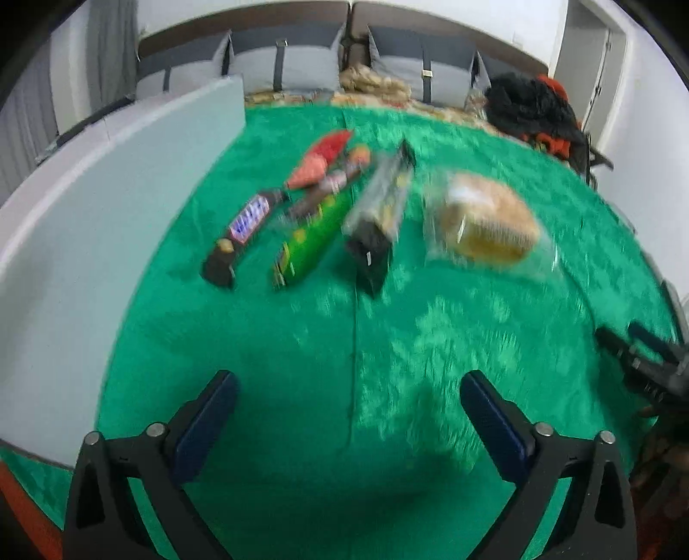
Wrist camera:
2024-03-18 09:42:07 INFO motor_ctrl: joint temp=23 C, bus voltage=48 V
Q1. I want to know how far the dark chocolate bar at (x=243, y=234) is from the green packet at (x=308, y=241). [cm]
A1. 4.7 cm

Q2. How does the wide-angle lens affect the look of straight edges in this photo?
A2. It makes them look bowed, especially towards the sides of the picture.

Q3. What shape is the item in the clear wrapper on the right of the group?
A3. It is rounded, like a bun.

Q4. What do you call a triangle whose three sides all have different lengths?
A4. It is called a scalene triangle.

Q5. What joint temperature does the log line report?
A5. 23 C

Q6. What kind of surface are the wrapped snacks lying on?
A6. A mottled green surface

